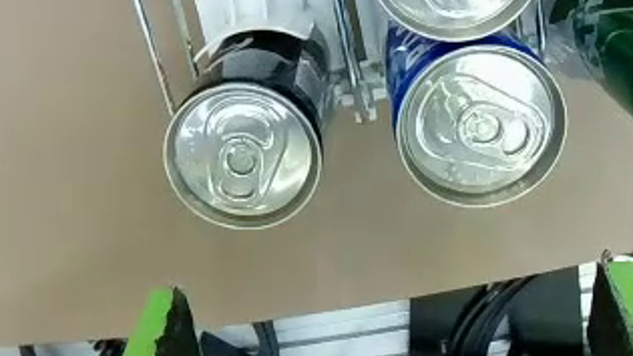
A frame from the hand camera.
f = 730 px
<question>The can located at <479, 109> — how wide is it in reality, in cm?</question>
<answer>5.2</answer>
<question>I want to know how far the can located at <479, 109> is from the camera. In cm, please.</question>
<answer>20.9</answer>
